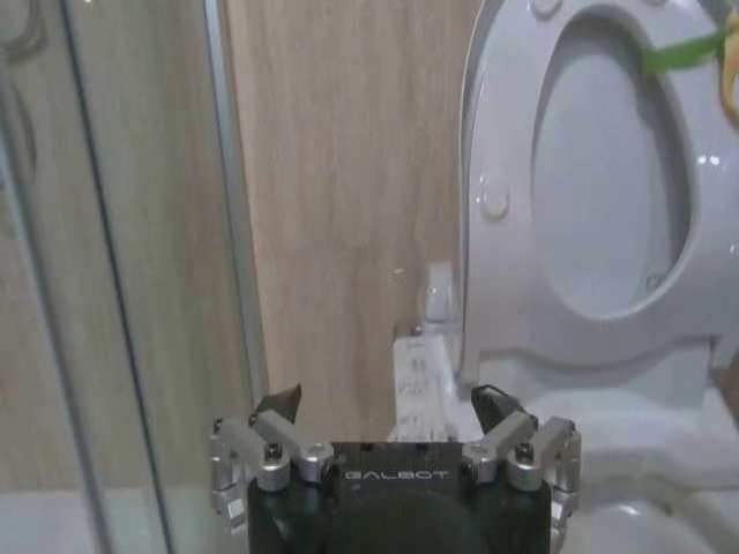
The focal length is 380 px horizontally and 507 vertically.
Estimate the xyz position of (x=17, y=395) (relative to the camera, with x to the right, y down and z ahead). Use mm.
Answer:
(-862, 214, 908)

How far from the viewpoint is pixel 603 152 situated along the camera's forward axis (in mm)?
536

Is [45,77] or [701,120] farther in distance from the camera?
[45,77]

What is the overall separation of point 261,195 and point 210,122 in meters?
0.142

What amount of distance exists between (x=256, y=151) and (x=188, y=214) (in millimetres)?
178

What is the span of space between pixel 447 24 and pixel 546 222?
39.0 centimetres

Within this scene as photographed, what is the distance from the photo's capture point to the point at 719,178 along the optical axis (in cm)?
45.9

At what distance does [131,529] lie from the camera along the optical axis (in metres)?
0.526

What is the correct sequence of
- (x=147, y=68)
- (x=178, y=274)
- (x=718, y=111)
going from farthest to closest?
(x=178, y=274), (x=147, y=68), (x=718, y=111)

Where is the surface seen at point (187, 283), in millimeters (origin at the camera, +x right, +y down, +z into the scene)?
(-340, 6, 687)

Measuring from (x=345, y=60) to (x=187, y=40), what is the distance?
0.290m

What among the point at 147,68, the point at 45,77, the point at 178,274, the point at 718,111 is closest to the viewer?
the point at 718,111

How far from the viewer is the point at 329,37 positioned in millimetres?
751

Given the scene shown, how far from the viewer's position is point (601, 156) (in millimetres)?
537

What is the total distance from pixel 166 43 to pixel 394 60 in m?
0.409

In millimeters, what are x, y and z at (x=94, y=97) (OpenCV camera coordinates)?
(-328, -160, 440)

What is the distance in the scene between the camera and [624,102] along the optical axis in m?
0.526

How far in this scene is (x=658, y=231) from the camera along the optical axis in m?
0.525

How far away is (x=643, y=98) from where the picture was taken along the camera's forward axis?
0.517 metres

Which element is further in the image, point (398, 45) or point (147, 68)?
point (398, 45)

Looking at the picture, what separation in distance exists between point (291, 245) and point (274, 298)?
97mm

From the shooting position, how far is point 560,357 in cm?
51.7
